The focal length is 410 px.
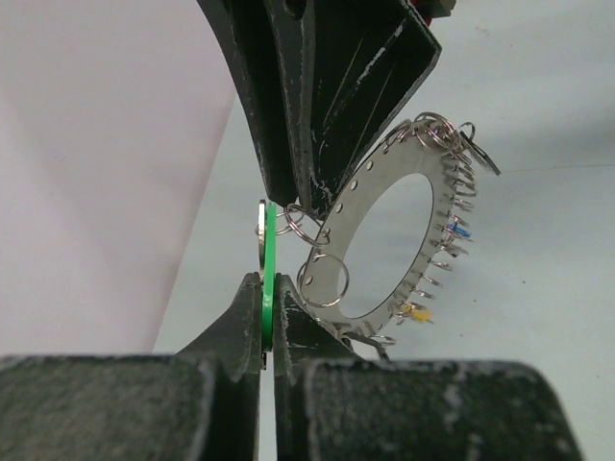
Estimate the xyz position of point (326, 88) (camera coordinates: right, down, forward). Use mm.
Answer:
(6, -49, 145)

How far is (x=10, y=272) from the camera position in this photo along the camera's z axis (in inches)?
19.64

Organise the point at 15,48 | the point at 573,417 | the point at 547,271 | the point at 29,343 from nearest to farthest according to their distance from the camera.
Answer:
the point at 573,417 < the point at 547,271 < the point at 15,48 < the point at 29,343

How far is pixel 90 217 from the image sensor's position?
0.569 meters

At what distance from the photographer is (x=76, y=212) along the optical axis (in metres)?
0.553

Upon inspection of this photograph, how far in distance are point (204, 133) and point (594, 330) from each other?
23.48 inches

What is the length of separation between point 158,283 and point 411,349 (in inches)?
16.84

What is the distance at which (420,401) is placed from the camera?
33 mm

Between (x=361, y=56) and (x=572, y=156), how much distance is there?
11.74 inches

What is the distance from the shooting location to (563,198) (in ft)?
1.182

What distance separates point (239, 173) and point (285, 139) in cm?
49.7

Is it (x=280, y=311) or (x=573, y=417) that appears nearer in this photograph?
(x=280, y=311)

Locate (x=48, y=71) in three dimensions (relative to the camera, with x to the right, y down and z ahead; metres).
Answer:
(-0.342, -0.210, 0.517)

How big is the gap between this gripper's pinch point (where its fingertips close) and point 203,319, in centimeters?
48.0

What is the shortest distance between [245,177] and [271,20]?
0.511 metres

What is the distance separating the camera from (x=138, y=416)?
3.1 centimetres

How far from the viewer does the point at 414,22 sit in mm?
149

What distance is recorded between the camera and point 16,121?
493 mm

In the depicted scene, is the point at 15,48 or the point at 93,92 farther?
the point at 93,92

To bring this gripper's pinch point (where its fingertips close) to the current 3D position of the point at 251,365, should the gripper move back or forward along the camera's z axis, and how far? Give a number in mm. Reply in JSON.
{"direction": "back", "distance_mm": 78}

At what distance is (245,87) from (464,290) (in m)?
0.299

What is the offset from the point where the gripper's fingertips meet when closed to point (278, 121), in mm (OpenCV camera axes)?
(2, -63, 18)

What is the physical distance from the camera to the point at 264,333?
0.310ft

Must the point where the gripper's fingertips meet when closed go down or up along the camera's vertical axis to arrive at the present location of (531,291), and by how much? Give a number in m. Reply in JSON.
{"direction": "down", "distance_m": 0.031}

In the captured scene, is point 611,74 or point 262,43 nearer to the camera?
point 262,43

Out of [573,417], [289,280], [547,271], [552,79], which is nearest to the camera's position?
[289,280]

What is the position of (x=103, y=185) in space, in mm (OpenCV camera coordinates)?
(-298, -65, 579)
